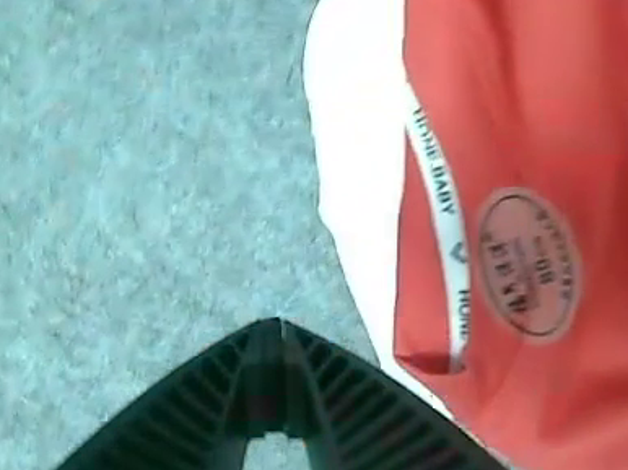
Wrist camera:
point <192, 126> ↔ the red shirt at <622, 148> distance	13cm.
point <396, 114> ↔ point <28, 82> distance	13cm.
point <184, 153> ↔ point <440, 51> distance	10cm.
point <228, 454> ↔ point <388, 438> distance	2cm.
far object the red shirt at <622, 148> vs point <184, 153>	Point <184, 153>.
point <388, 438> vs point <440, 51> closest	Point <388, 438>.
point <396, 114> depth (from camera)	18cm.
